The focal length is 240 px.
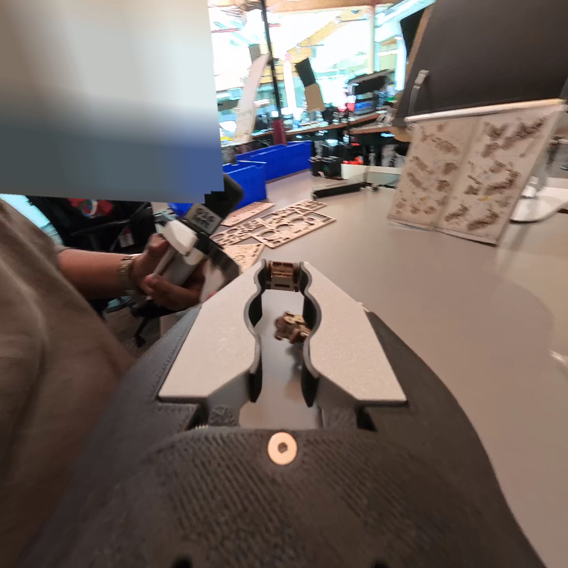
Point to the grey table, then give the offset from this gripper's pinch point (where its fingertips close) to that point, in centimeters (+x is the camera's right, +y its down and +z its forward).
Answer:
(430,307), offset (16.2, 4.0, 11.1)

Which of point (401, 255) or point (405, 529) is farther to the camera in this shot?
point (401, 255)

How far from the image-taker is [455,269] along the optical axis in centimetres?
30.9

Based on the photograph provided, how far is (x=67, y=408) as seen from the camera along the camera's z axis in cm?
18.5

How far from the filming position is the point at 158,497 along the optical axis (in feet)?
0.141

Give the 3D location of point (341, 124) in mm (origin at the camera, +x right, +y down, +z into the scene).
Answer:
(536, -1493, 2233)

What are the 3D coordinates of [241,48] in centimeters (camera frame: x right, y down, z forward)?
(-79.3, -440.8, 445.3)

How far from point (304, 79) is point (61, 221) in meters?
2.563

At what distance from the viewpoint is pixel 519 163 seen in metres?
0.306

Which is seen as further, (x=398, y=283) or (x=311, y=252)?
(x=311, y=252)

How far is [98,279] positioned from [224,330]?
1.171ft

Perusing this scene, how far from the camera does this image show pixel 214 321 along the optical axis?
0.290 feet

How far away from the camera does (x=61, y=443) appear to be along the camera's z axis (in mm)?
168

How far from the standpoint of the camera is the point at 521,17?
0.317 meters

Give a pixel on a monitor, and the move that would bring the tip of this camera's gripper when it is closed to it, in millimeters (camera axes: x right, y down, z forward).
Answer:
(491, 52), offset (299, -319, 190)

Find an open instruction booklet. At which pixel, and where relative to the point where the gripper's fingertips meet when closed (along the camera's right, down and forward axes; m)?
[470,175], offset (0.277, -0.147, 0.201)

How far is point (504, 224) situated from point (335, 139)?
99.74 inches

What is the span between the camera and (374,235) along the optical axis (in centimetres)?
42.5

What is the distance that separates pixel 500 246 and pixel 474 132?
0.563ft

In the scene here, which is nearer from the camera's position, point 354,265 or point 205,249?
point 205,249
